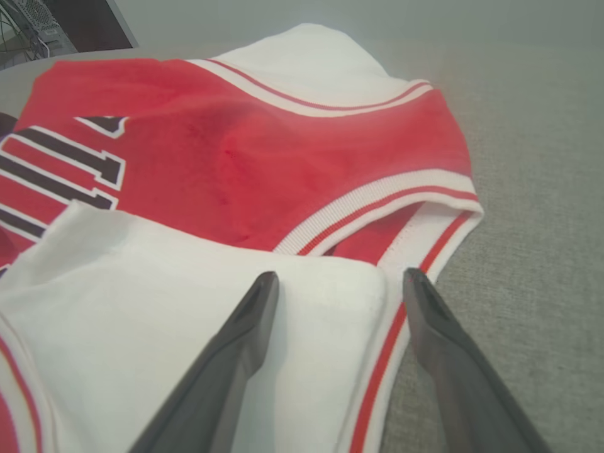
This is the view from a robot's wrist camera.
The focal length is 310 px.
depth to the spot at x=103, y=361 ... 4.0 inches.
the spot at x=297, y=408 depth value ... 3.5 inches.
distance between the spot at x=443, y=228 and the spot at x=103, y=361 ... 5.0 inches.
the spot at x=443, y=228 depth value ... 4.8 inches.
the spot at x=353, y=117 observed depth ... 6.3 inches.
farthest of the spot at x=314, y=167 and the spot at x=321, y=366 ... The spot at x=314, y=167.
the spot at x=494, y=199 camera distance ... 5.1 inches.
